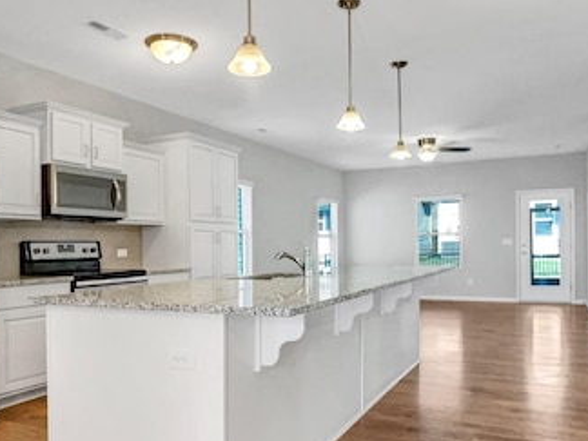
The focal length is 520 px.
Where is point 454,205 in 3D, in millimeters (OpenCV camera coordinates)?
(3072, -259, 9892)

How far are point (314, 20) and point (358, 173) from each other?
23.6ft

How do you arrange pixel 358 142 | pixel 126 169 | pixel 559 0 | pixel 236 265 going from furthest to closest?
pixel 358 142 > pixel 236 265 > pixel 126 169 > pixel 559 0

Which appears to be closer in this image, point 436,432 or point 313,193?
point 436,432

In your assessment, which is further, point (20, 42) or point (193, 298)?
point (20, 42)

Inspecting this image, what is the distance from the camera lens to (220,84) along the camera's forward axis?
5022 millimetres

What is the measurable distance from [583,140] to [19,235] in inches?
298

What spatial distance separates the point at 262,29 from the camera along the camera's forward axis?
3.74 m

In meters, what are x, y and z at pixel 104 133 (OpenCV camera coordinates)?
(-1.65, -0.75, 4.56)

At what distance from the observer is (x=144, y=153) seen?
199 inches

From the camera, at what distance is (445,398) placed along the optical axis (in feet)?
11.8

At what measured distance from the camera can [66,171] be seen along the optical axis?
4151 millimetres

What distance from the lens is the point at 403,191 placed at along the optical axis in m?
10.3

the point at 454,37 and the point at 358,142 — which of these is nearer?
the point at 454,37

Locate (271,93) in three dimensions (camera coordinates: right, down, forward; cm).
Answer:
(-23, -128, 534)

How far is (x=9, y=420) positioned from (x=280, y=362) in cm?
221

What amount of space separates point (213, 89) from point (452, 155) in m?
5.21

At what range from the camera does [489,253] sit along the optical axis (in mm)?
9514

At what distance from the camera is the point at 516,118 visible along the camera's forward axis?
21.2 feet

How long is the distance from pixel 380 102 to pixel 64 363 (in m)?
4.33

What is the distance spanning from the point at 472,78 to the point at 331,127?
88.9 inches

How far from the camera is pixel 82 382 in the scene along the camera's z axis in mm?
2218

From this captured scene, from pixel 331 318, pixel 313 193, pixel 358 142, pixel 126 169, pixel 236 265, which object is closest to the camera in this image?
pixel 331 318
